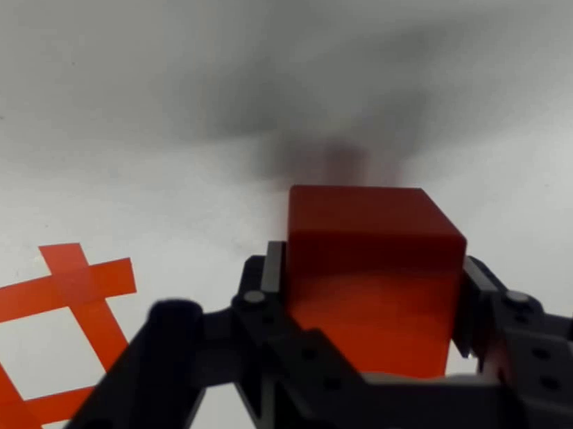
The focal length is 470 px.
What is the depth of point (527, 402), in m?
0.078
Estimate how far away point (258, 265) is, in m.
0.155
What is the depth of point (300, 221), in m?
0.142
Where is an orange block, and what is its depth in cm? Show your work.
Position in the image: (377, 292)
Edges: (285, 275), (460, 286)
Span in pixels = sqrt((460 - 285)^2 + (286 - 275)^2) = 175 px
Physical span ≈ 5.1 cm
Distance from the camera = focal length * physical span / span in pixels = 470 * 5.1 / 175 = 13.7 cm
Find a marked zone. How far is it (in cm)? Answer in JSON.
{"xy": [15, 302], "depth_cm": 22.3}
